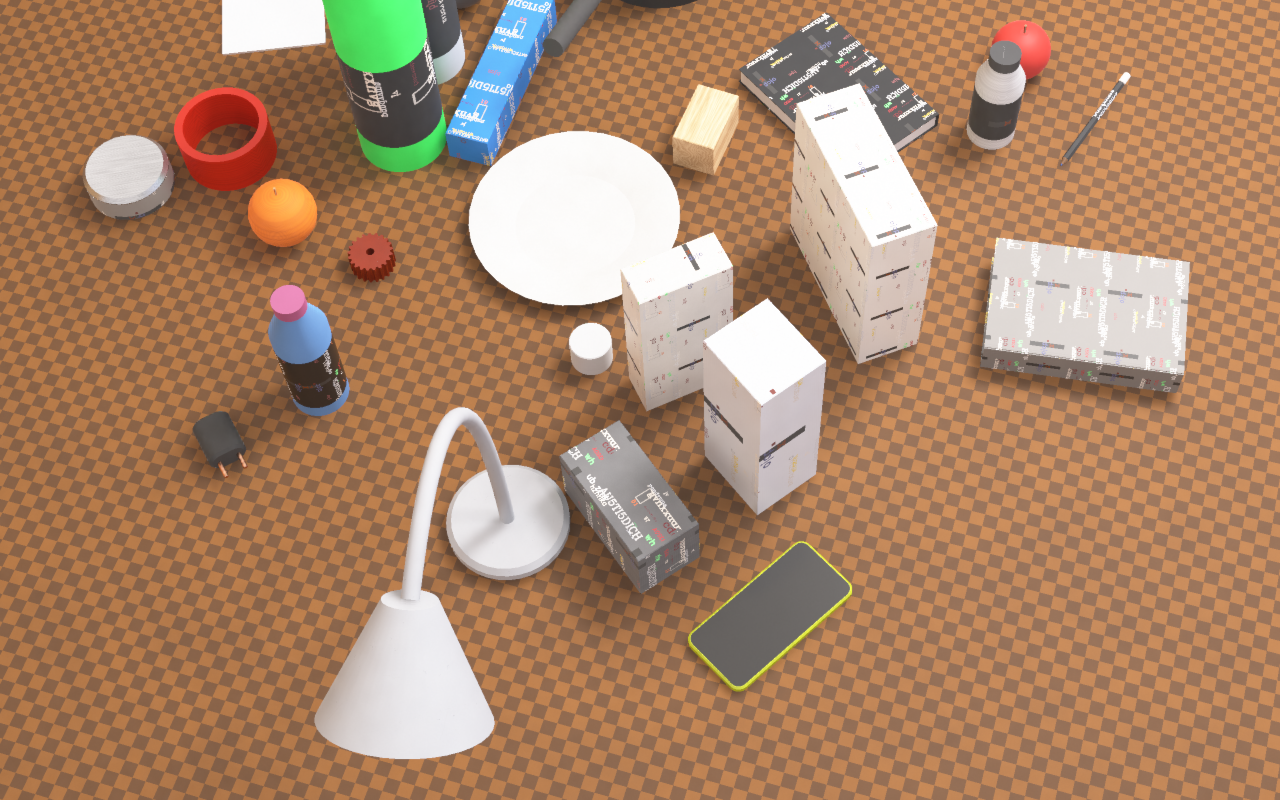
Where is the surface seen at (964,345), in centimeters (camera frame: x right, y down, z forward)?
(30.4, -5.1, 180.2)

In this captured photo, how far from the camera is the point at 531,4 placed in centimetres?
197.7

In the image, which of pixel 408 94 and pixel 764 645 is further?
pixel 408 94

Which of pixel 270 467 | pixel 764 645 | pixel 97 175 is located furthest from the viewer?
pixel 97 175

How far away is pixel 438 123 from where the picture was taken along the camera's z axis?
190.4 cm

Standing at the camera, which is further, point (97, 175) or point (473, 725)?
point (97, 175)

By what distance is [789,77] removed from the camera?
6.371 ft

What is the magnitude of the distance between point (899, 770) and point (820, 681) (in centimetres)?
10.1

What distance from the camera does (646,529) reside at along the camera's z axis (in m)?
1.644

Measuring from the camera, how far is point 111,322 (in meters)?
1.850

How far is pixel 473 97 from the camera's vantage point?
192.0cm

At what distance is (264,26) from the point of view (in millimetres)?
2023

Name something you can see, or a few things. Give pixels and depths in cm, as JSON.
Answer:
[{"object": "bottle", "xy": [306, 353], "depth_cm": 169.6}, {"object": "box", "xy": [500, 80], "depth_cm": 193.0}]

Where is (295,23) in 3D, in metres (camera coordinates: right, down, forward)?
(-0.362, -0.396, 2.023)

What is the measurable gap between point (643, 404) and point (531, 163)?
29.3 cm

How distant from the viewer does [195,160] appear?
1.887 m

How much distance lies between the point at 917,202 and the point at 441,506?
1.649 ft

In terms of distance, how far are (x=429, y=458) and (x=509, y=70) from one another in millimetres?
687
